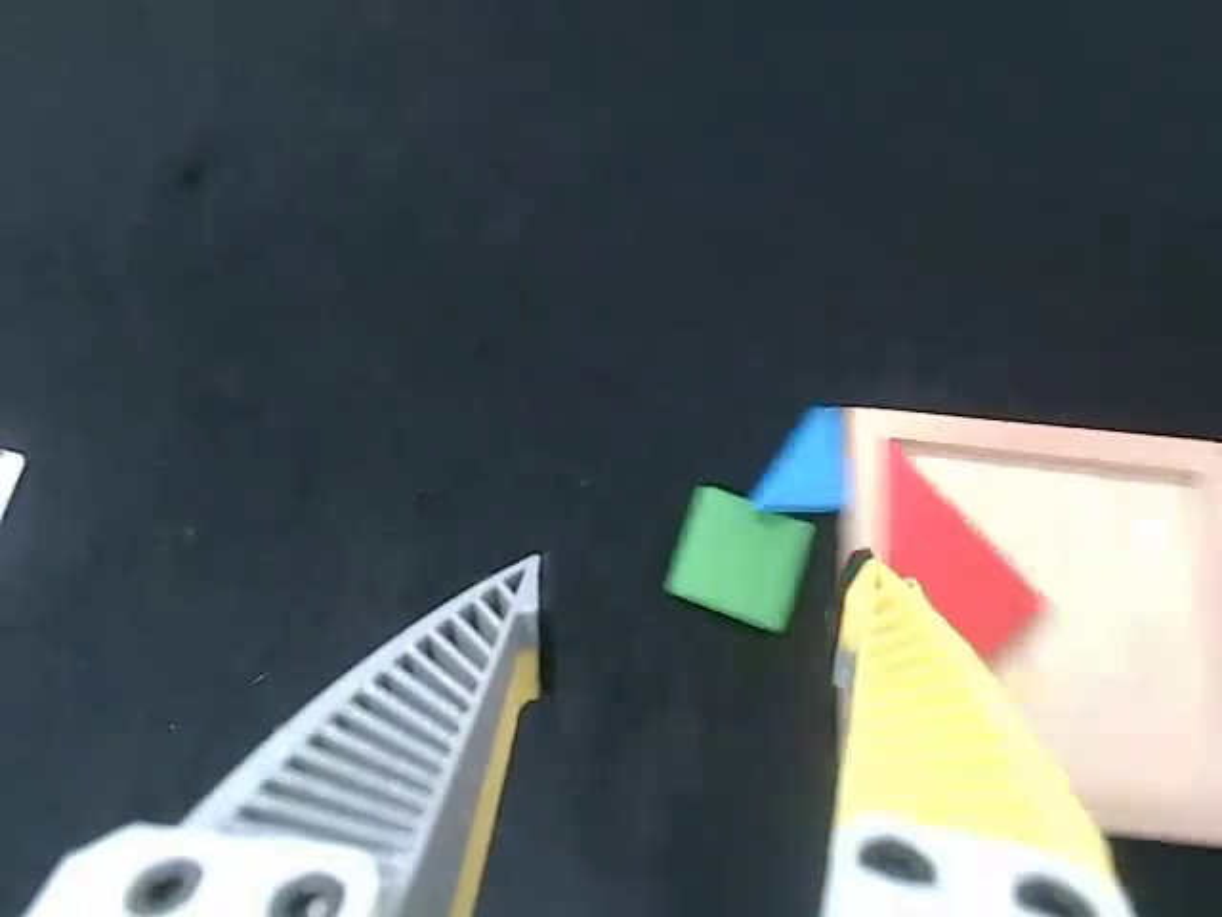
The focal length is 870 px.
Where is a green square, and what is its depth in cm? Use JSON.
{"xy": [739, 554], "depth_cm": 26.1}
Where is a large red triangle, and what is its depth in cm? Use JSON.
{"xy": [936, 549], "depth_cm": 26.1}
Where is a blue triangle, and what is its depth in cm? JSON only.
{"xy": [804, 478], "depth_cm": 27.0}
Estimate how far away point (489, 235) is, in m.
0.30
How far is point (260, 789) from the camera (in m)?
0.09
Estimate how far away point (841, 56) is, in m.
0.32
